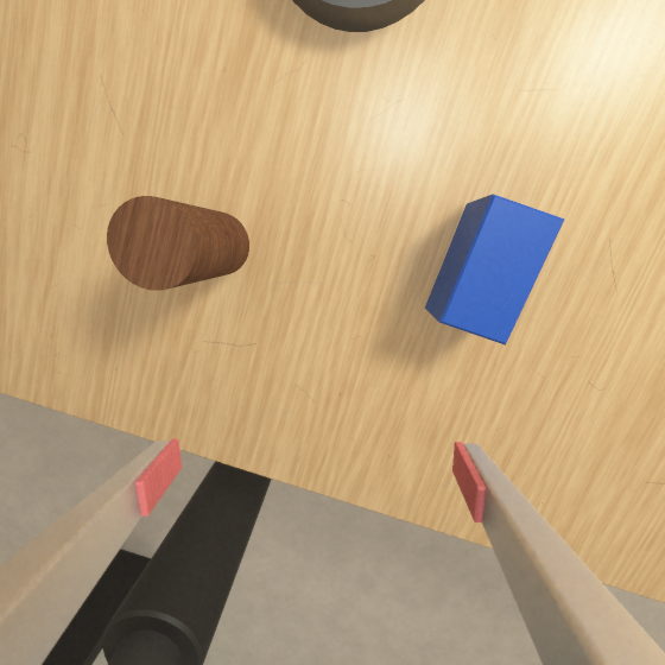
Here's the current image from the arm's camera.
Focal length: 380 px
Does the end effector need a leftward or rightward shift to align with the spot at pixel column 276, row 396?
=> Left
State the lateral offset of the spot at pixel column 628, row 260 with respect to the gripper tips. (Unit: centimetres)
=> 18.9cm right
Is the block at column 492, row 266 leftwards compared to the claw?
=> No
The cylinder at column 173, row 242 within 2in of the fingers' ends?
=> No
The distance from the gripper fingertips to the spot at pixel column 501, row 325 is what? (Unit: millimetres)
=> 144mm
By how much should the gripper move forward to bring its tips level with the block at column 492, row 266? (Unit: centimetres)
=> 11.0cm
